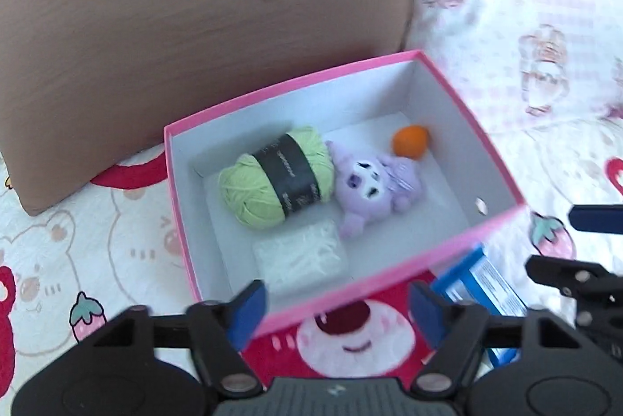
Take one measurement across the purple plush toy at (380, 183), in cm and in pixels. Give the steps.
Real size ≈ 9.2 cm
Edge pixels: (335, 190), (419, 178)
Size in pixels = √((419 − 335)² + (190 − 178)²) = 85 px
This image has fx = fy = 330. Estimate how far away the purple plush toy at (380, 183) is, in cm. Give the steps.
Distance = focal length × real size ÷ size in pixels = 330 × 9.2 ÷ 85 = 35.7 cm
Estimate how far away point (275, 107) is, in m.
0.33
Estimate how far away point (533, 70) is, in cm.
36.2
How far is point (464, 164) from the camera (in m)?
0.34
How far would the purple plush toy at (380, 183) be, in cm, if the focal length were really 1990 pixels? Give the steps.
Distance = focal length × real size ÷ size in pixels = 1990 × 9.2 ÷ 85 = 215.4 cm
